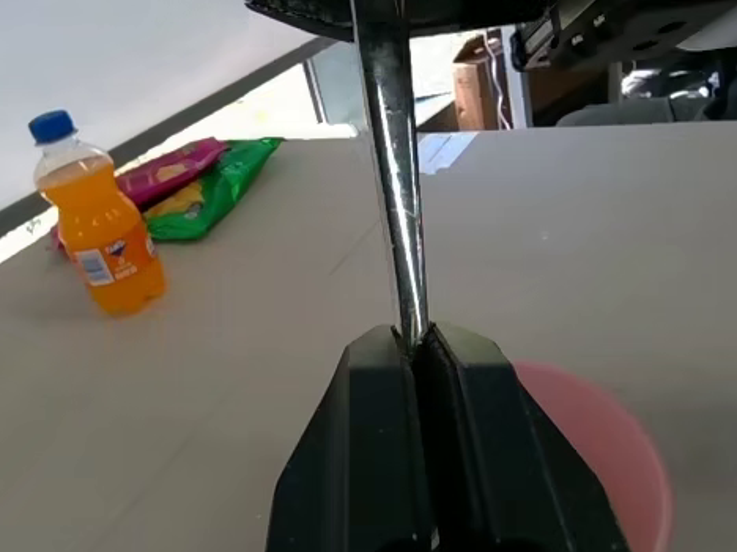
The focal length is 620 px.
camera-to-surface at (x=44, y=186) distance - 44.4 cm
less depth (the surface at (x=432, y=164) vs the surface at (x=567, y=488)) - the surface at (x=567, y=488)
the surface at (x=403, y=252) vs the surface at (x=214, y=145) nearer - the surface at (x=403, y=252)
camera depth of the surface at (x=122, y=482) - 33.6 cm
distance camera to the surface at (x=249, y=175) - 67.6 cm
d(the surface at (x=44, y=186), the surface at (x=403, y=252)) - 42.8 cm
